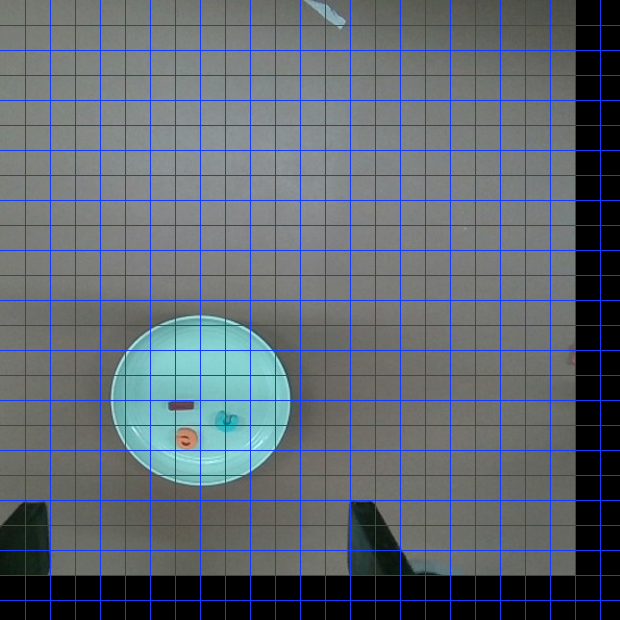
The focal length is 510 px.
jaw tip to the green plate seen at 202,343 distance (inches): 15.9
